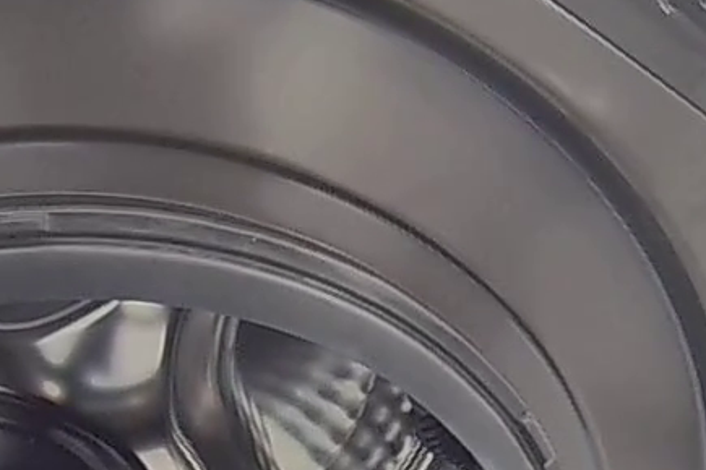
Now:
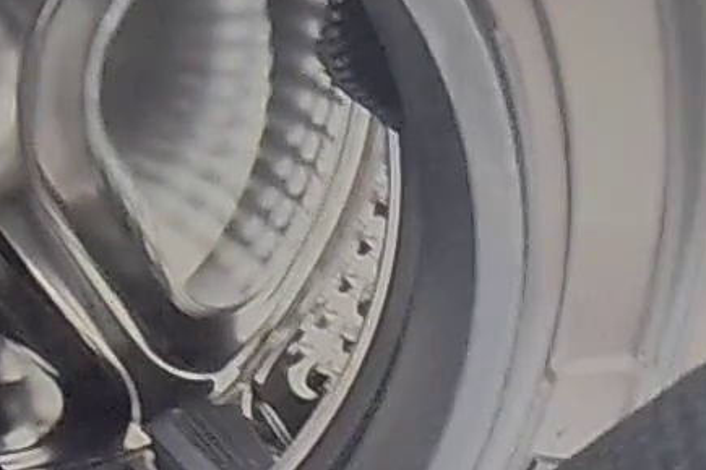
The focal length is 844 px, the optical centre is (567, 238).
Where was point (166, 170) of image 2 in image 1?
[285, 406]
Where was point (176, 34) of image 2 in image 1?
hidden
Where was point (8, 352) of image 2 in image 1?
out of view
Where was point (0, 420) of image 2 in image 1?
out of view
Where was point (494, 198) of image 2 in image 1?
out of view
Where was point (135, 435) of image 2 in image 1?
out of view
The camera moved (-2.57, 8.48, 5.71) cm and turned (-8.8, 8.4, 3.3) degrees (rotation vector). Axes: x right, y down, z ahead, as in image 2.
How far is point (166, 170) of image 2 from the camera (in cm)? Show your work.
In image 1: (285, 406)
Lens distortion: too large to triangulate
Depth: about 46.9 cm
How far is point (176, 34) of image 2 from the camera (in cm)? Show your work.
In image 1: hidden, so can't triangulate
Depth: about 44.4 cm
